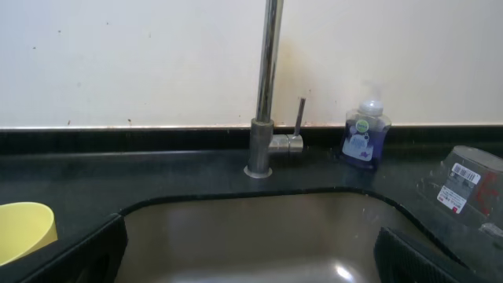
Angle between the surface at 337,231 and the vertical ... 17°
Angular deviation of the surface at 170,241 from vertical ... 16°
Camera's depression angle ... 25°
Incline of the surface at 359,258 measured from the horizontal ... 64°
